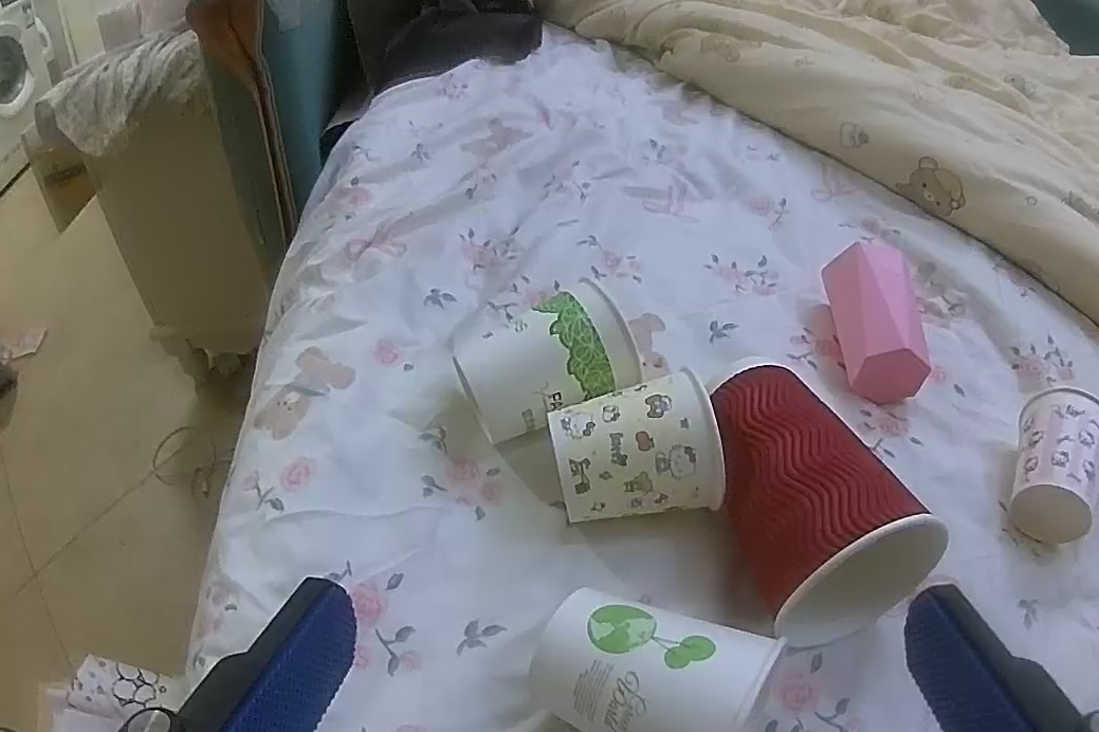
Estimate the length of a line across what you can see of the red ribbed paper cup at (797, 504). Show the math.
True size ≈ 7.2 cm
Opposite edges: (744, 557), (861, 443)
Apparent size = sqrt((861 - 744)^2 + (557 - 443)^2) = 163 px
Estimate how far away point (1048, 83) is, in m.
0.74
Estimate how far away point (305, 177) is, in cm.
49.6
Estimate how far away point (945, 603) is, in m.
0.10
